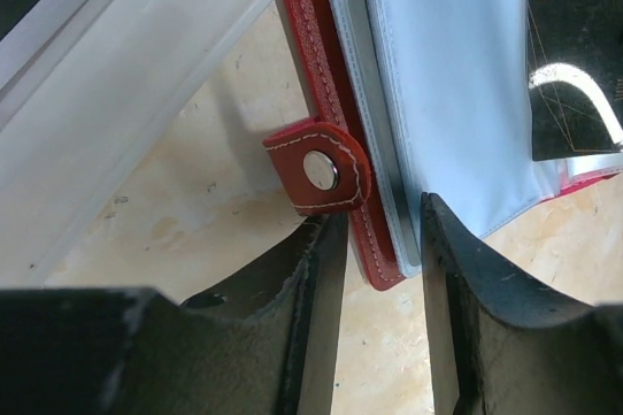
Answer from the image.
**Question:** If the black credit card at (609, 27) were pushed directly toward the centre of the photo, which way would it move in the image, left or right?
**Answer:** left

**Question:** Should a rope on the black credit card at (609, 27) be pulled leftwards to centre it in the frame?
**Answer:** yes

